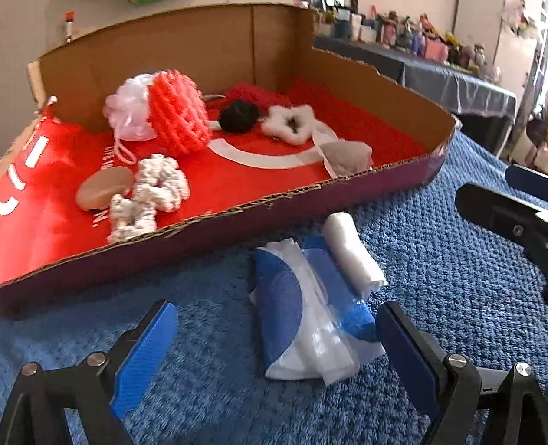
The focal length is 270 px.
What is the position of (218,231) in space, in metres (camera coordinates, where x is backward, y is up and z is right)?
(-0.134, -0.005, -0.028)

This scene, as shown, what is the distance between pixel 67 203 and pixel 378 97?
12.17 inches

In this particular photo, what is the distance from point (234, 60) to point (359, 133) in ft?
0.63

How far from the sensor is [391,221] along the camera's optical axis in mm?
184

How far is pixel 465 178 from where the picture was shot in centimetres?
23.2

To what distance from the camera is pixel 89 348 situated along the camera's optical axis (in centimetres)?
10.8

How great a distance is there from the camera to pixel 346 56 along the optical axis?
94.8 cm

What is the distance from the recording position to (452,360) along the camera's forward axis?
0.06 meters

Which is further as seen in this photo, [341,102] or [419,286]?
[341,102]

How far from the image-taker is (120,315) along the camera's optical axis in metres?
0.12

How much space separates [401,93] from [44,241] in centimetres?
32.2

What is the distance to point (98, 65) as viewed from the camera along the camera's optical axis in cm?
23.1

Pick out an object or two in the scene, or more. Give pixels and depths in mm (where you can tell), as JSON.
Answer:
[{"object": "black ball", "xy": [237, 115], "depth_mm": 251}, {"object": "red floor", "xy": [248, 183], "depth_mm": 203}, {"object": "coral net sponge", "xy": [179, 112]}, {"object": "white fluffy ring", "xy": [293, 123]}, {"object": "white pouf", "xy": [130, 104], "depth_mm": 228}, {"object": "white roll", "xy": [353, 252], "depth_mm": 129}]

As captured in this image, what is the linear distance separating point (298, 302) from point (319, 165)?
0.451 ft

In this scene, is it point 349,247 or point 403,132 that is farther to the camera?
point 403,132

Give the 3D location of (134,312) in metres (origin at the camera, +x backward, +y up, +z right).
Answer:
(-0.127, -0.049, -0.077)

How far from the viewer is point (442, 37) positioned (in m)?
1.24
